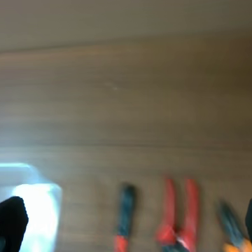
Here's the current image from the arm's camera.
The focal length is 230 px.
Question: How far must the jaws travel forward to reach the level of the screwdriver at [124, 211]?
(A) 19.0 cm (B) 39.4 cm
Answer: (A)

Question: Relative to where the hand is now, is the screwdriver at [124, 211] left or right?
(A) right (B) left
Answer: (B)

Question: Give the up/down error between the gripper's forward axis and the screwdriver at [124, 211], measured in the wrist camera view.
(A) 19.3 cm down (B) 19.3 cm up
Answer: (A)

